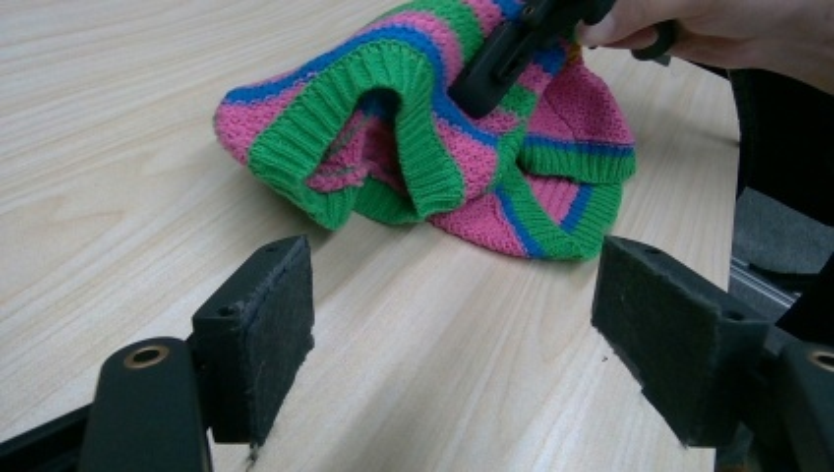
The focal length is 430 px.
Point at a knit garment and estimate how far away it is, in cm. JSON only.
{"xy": [351, 132], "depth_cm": 17.4}
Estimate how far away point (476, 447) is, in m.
0.141
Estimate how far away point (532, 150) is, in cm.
22.9
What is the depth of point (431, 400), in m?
0.148
